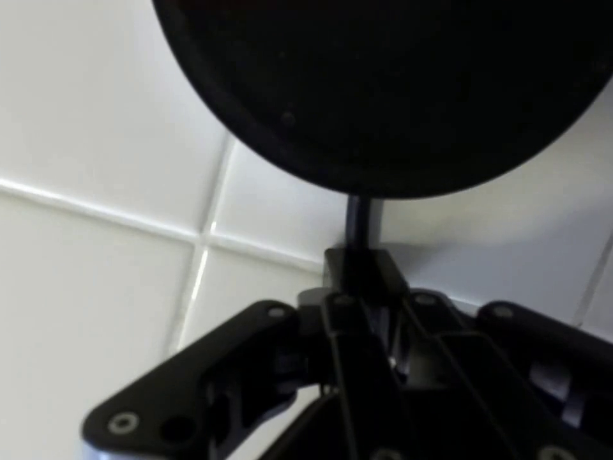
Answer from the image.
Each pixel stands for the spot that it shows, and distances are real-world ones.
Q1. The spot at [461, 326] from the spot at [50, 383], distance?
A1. About 0.141 meters

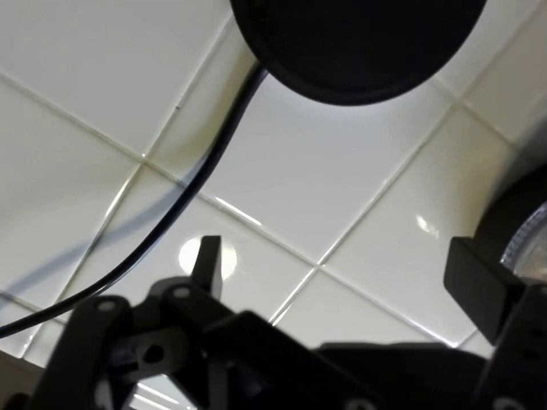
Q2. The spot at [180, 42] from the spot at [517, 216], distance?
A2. About 0.251 meters

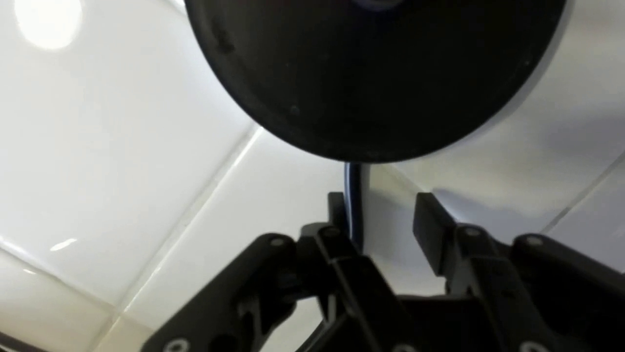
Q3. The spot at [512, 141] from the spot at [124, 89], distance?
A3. About 0.188 meters

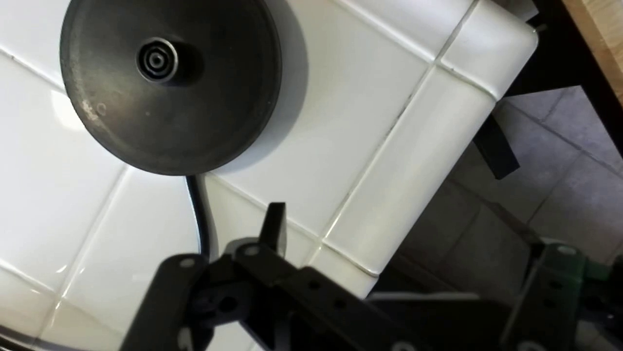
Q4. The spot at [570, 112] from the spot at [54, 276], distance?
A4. About 1.317 meters

